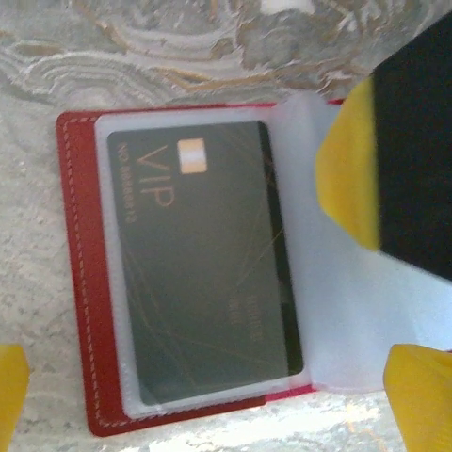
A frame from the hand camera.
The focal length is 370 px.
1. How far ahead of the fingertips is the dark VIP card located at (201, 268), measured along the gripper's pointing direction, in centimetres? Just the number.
3.2
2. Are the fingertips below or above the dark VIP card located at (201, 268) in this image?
below
